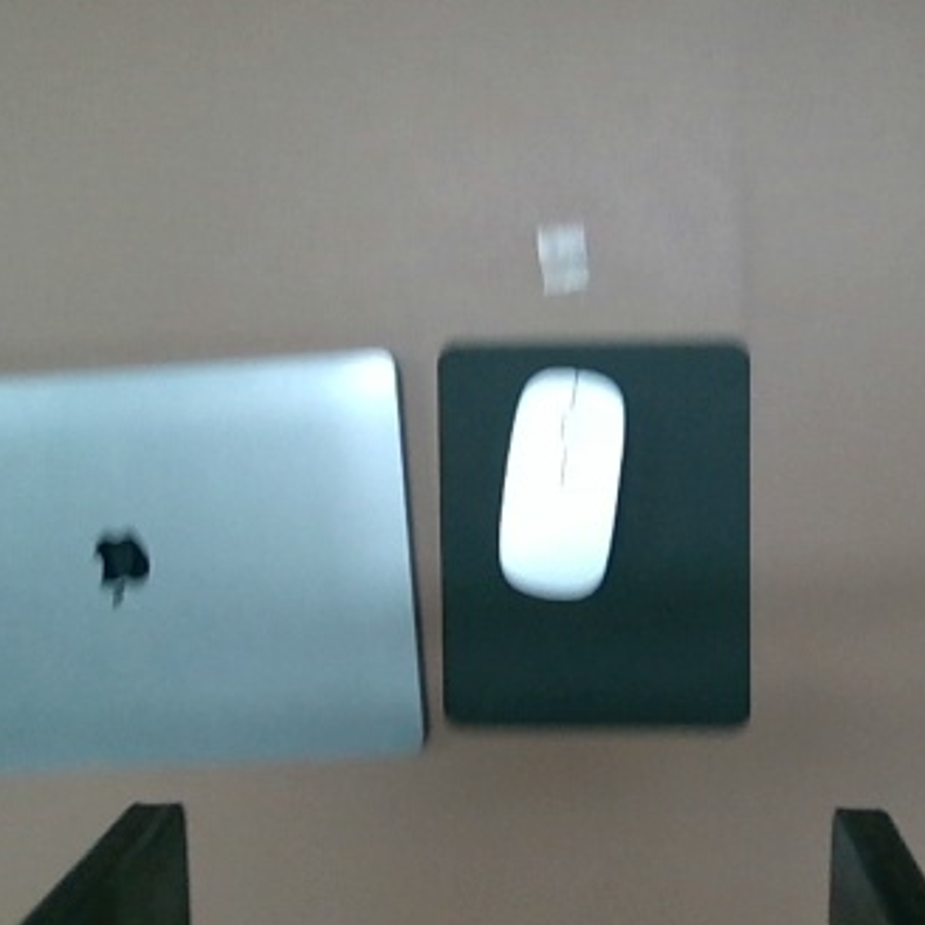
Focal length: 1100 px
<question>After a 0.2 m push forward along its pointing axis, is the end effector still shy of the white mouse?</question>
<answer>Yes</answer>
